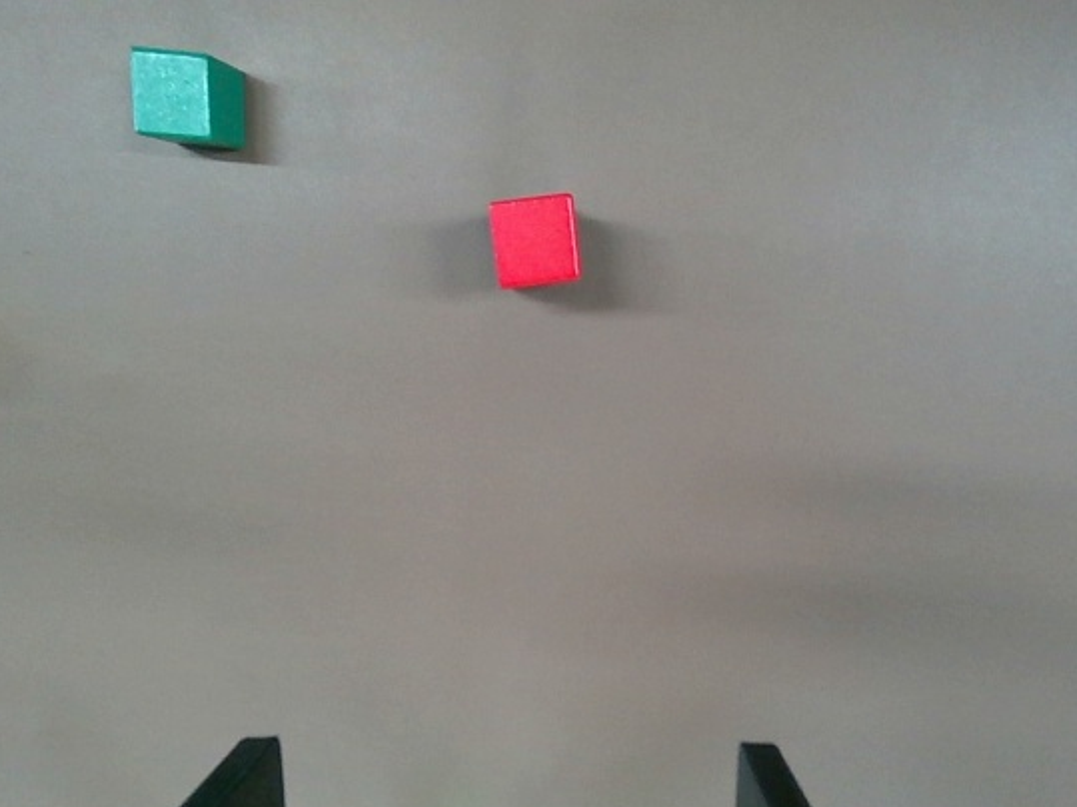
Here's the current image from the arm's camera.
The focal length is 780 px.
An arrow drawn on the photo from the green block at [190, 96] to the red block at [532, 228] points which way horizontally, right or left?
A) left
B) right

B

Which direction, right or left, must x grow across the image so that the red block at [532, 228] gets a smaller x than the green block at [190, 96]?
A) left
B) right

A

